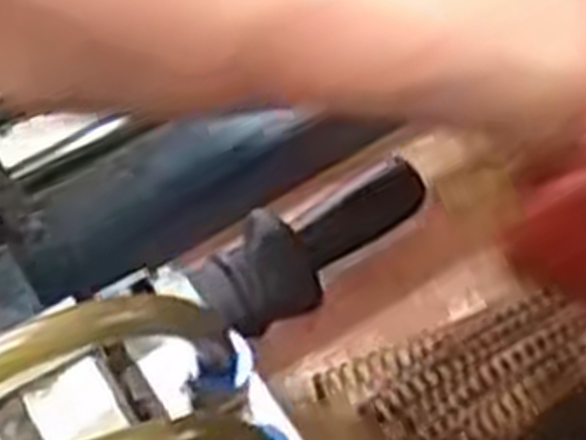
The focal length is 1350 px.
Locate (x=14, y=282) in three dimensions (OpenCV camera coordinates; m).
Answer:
(-0.071, 0.016, 0.342)

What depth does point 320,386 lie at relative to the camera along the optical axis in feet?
1.453

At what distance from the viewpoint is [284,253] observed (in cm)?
33.3

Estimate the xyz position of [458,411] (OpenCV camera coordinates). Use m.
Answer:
(0.051, 0.059, 0.436)

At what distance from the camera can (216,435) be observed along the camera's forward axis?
0.275m

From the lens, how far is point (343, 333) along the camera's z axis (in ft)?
1.473

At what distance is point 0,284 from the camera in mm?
341

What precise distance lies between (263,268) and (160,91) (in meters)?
0.055

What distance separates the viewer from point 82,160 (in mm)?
372

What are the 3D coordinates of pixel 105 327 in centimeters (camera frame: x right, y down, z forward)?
(-3.6, 2.1, 26.2)

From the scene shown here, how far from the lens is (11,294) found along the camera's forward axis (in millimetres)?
340

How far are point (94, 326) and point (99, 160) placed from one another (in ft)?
0.384

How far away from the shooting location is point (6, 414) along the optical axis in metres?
0.261

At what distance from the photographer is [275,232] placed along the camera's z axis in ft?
1.098
